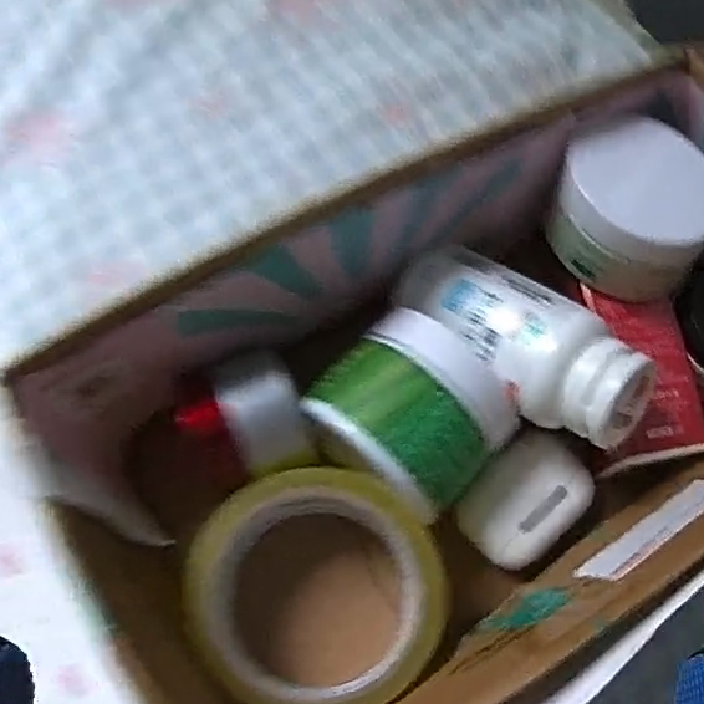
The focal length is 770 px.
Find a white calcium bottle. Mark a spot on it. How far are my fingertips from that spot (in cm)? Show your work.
Where the fingertips would meet: at (354, 631), depth ≈ 13.1 cm
White calcium bottle: at (567, 377), depth ≈ 26.6 cm
Forward = object depth - fingertip depth = 26.6 - 13.1 = 13.5 cm
Right of the fingertips ≈ 7.6 cm
Down from the fingertips ≈ -5.4 cm
Distance = sqrt(forward^2 + right^2 + down^2) = sqrt(13.5^2 + 7.6^2 + (-5.4)^2) = 16.4 cm
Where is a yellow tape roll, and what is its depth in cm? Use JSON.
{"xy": [249, 523], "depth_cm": 28.7}
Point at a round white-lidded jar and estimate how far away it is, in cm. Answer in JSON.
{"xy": [637, 214], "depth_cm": 27.4}
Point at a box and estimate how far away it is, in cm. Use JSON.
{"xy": [319, 270], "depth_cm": 28.8}
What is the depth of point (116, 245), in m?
0.351
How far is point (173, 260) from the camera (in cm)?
35.1
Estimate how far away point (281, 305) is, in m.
0.297
